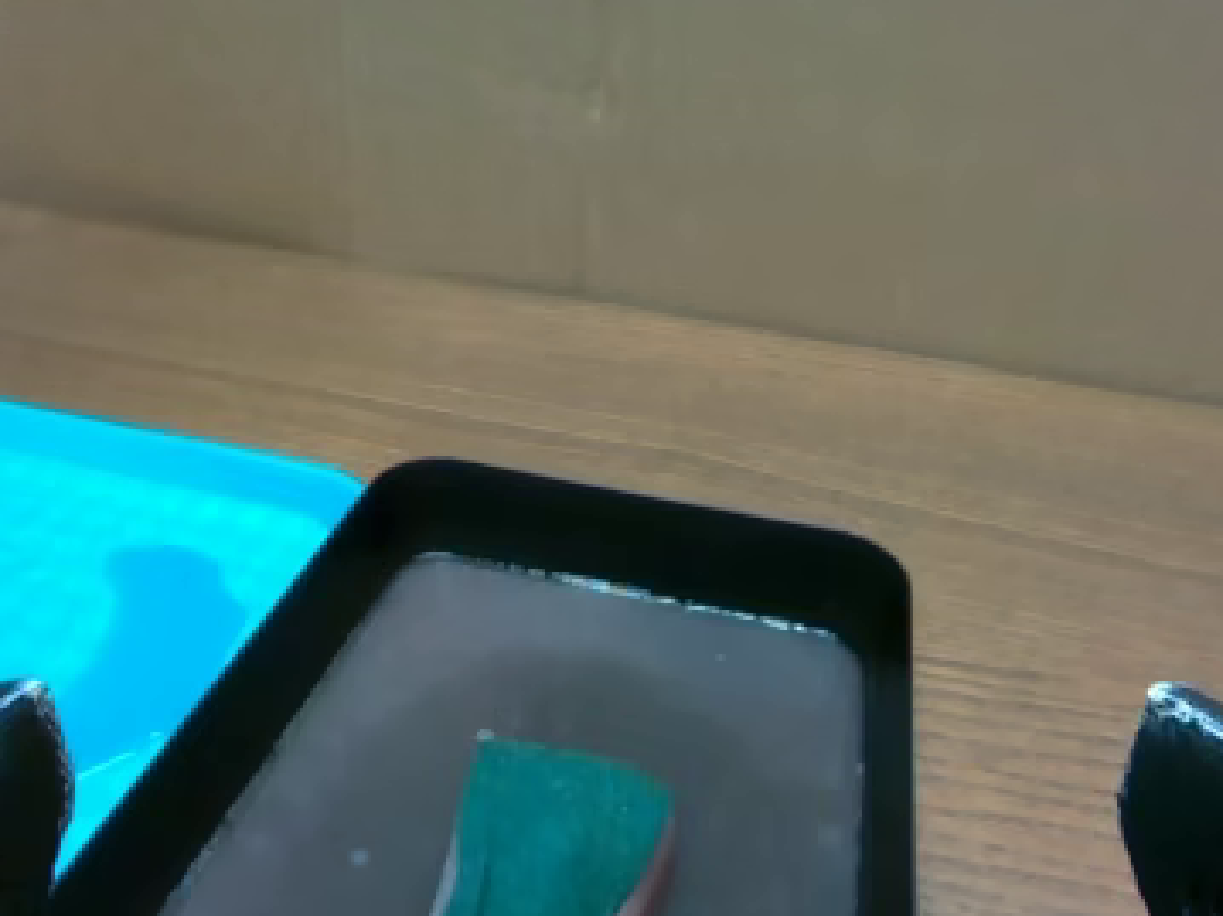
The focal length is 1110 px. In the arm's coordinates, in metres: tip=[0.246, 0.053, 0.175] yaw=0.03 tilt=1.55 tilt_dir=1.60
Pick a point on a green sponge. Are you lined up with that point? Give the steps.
Green sponge: at (567, 822)
Where the gripper would land, going straight down: below the picture
Error right in the picture ≈ 0.005 m
Error up in the picture ≈ 0.138 m
Picture right, in the arm's axes = (cos(yaw), sin(yaw)) = (cos(0.03), sin(0.03)) = (1.000, 0.030)
Picture up, in the arm's axes = (-sin(yaw), cos(yaw)) = (-0.030, 1.000)
Move = error right × picture right + error up × picture up = 0.005 × (1.000, 0.030) + 0.138 × (-0.030, 1.000) = (0.001, 0.138) m
Target = tip + move = (0.246, 0.053) + (0.001, 0.138) = (0.247, 0.191) m
Length of the move = √(0.001² + 0.138²) = 0.138 m
Lined up (within 0.02 m)? 0.138 ≥ 0.02, so no
